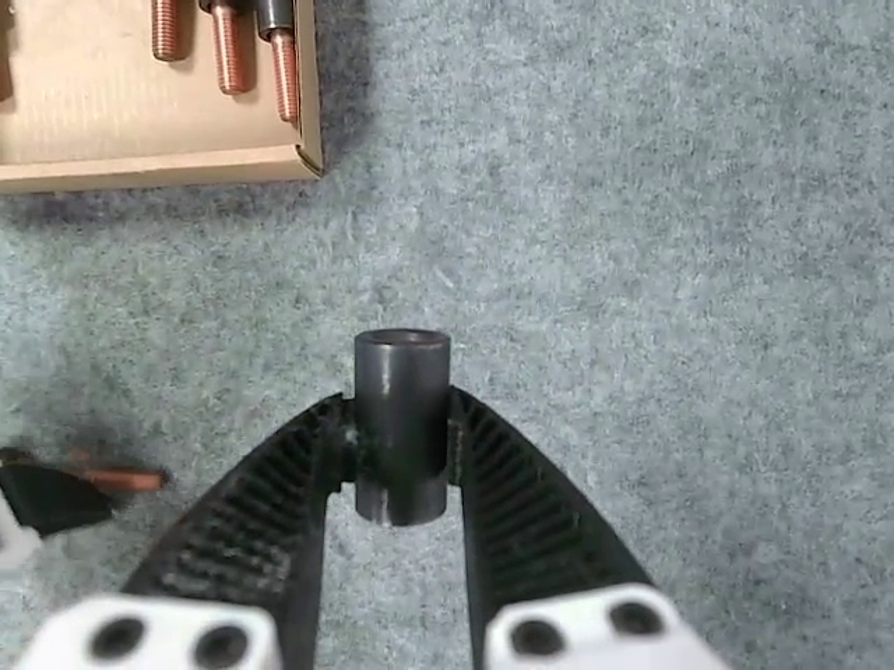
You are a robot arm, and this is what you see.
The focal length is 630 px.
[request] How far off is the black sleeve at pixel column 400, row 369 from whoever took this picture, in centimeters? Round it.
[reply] 12 cm.
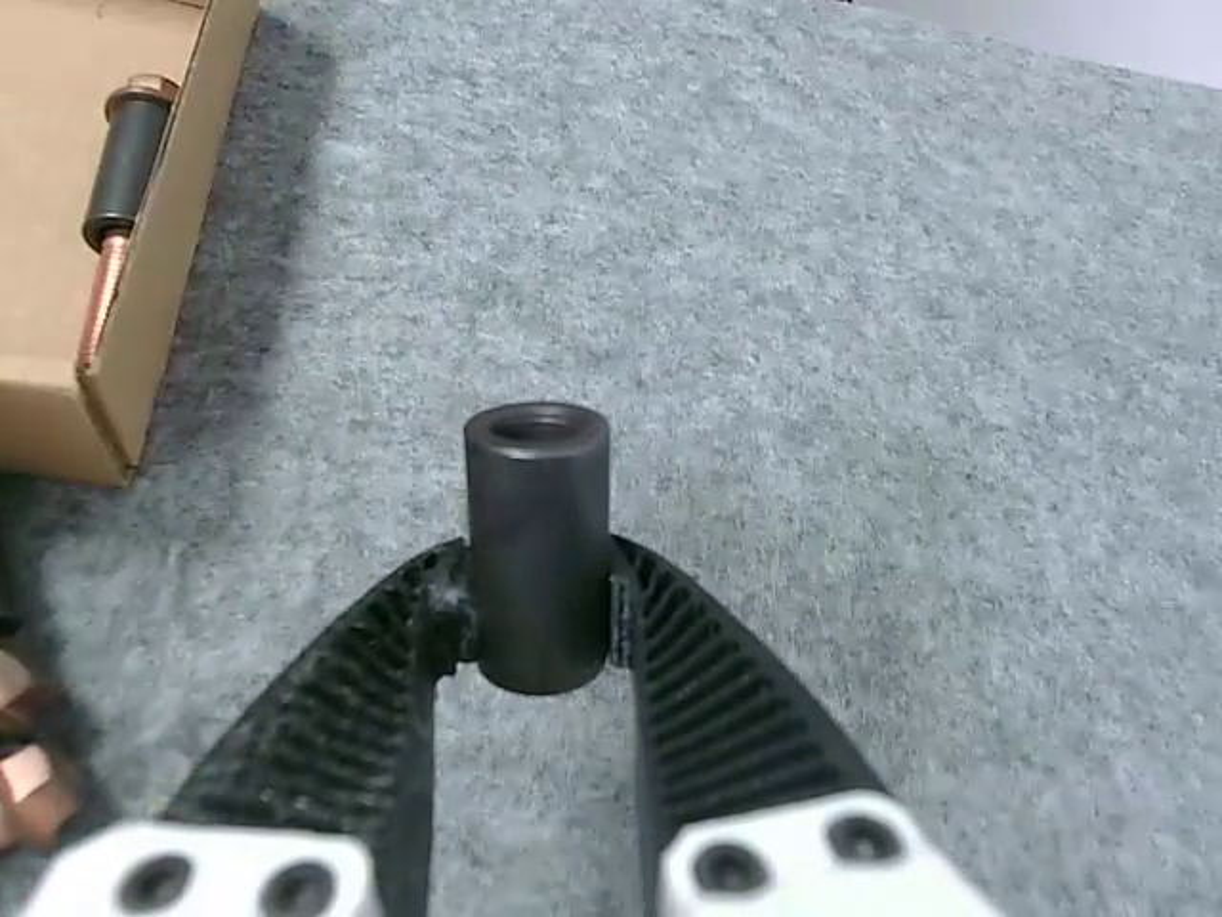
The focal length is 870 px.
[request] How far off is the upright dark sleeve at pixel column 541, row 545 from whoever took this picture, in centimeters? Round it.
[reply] 11 cm.
